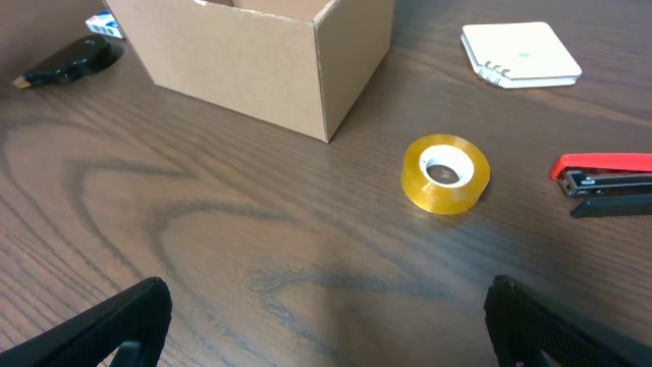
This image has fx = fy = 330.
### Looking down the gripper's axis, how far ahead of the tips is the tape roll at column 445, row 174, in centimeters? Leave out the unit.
14.7

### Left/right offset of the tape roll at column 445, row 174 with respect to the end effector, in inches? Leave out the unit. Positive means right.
3.4

